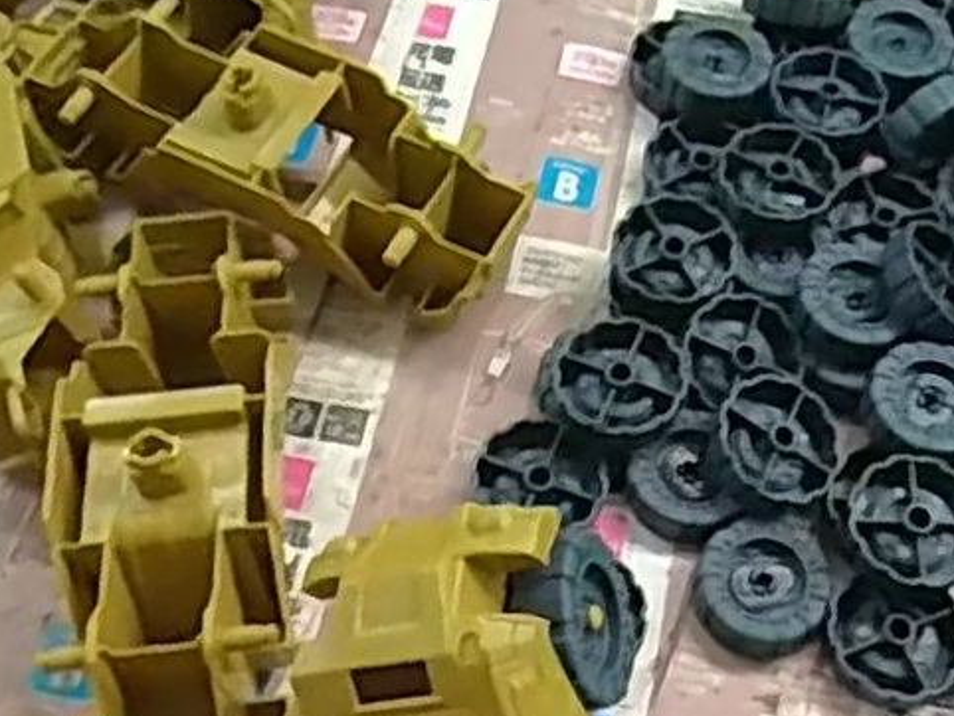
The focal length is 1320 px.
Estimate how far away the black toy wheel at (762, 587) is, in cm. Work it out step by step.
Edges: (761, 518), (761, 660)
Real span ≈ 4.1 cm
Span in the image = 660 - 518 = 142 px
Depth = focal length × real span / span in the image = 1320 × 4.1 / 142 = 38.1 cm
